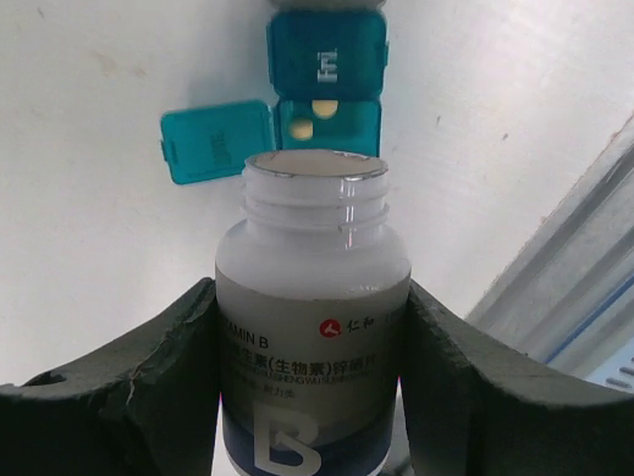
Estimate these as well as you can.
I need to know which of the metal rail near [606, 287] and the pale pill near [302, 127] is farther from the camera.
Looks like the metal rail.

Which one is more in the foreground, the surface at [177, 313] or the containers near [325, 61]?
The surface at [177, 313] is nearer.

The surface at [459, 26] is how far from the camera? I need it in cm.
Close to 17.3 centimeters.

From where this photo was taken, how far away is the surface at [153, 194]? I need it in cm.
Approximately 22.3 centimeters.

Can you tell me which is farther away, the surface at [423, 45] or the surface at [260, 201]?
The more distant is the surface at [423, 45].

